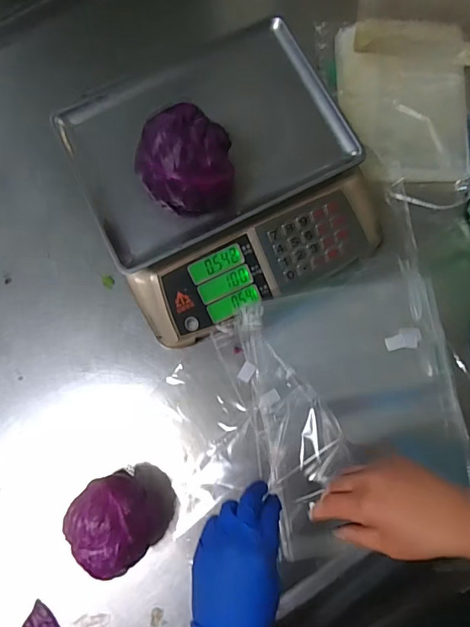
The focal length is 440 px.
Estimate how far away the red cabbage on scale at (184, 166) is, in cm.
49.9
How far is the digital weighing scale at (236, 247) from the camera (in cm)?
59.4
